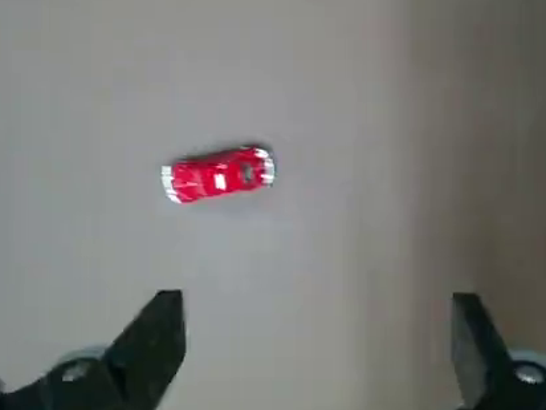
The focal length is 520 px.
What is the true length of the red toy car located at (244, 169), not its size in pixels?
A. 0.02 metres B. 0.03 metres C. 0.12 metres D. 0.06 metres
C
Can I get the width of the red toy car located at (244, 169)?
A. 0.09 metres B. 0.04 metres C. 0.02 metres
B
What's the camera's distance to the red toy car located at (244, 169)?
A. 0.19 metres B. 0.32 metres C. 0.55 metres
C
